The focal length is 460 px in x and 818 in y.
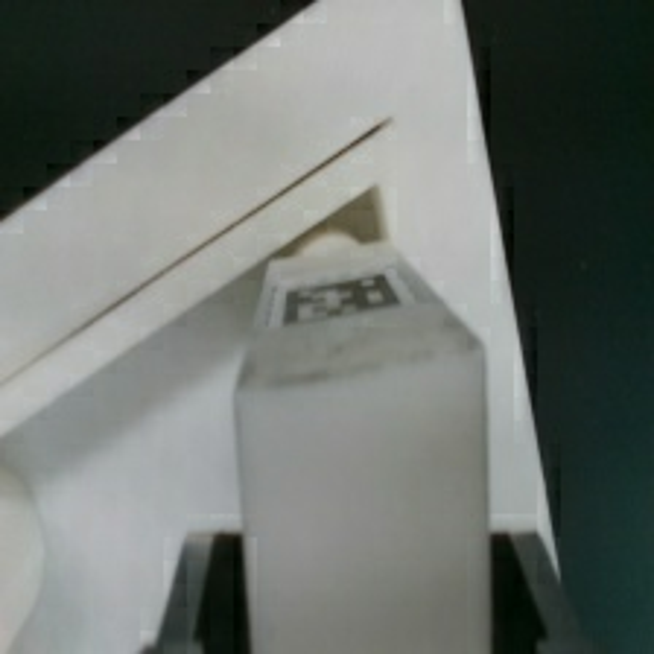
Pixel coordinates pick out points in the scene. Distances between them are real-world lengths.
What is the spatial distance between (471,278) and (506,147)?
0.039 metres

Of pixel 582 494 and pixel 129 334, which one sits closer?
pixel 129 334

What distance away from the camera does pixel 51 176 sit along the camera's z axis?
14.0cm

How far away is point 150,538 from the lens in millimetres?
154

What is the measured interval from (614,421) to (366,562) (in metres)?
0.135

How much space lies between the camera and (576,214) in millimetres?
149

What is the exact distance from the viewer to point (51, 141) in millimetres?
139

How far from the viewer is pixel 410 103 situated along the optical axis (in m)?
0.116

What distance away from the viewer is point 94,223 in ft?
0.379

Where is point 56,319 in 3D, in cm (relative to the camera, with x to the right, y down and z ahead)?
(-7.0, 0.0, 11.8)

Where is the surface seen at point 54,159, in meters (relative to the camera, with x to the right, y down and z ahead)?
(-0.084, -0.028, 0.140)

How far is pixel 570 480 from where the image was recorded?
15.9cm

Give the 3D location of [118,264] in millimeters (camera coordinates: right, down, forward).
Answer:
(-54, -8, 117)

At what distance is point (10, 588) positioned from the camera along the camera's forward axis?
0.134 m

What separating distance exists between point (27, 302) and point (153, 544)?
0.061 m

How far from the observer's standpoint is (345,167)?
0.117 meters

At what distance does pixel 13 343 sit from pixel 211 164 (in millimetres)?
57

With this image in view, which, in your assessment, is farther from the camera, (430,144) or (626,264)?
(626,264)

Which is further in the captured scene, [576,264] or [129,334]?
[576,264]
